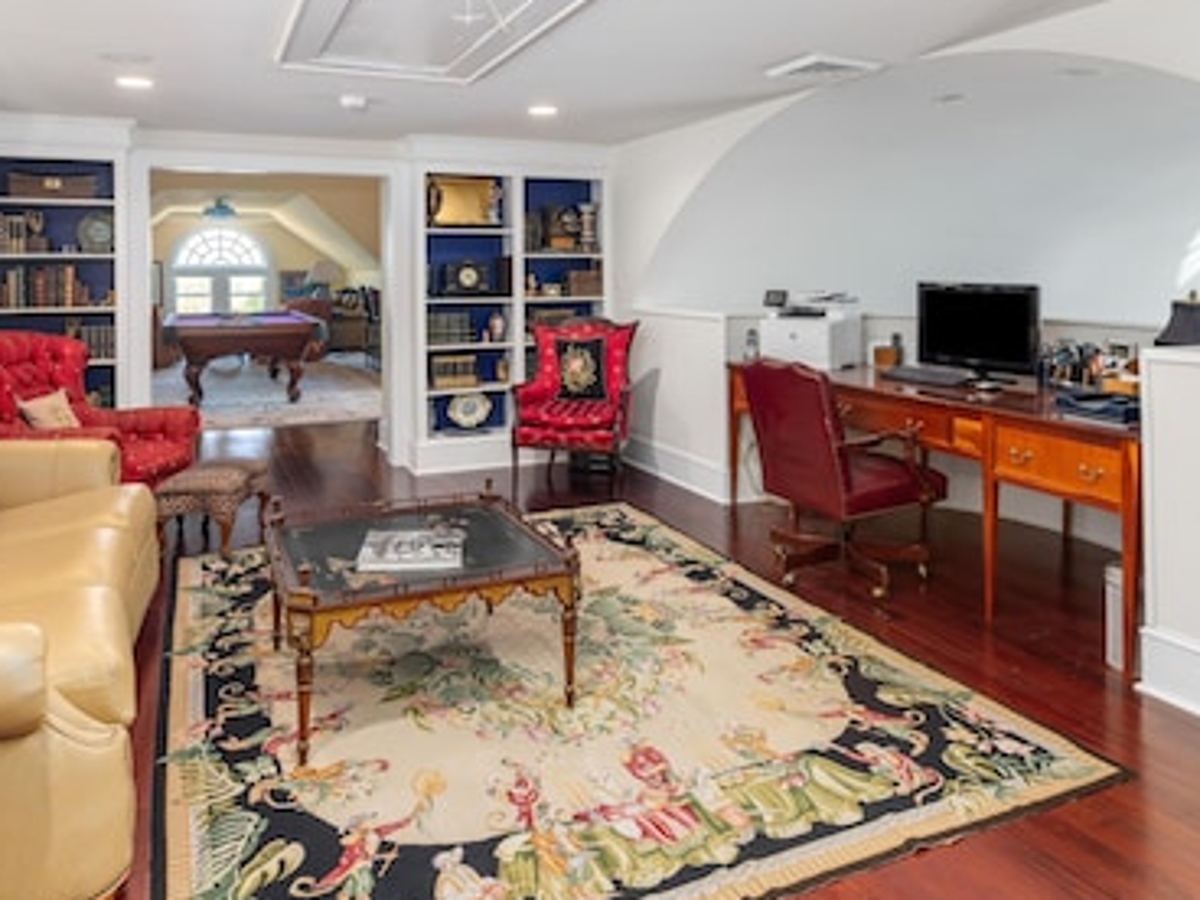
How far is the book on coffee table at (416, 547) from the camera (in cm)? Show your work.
Edges: (358, 552), (463, 548)
Actual size ≈ 32.4 cm
Apparent size = √((463 − 358)² + (552 − 548)²) = 105 px
Focal length ≈ 910 px
Depth = focal length × actual size / apparent size = 910 × 32.4 / 105 = 280.8 cm
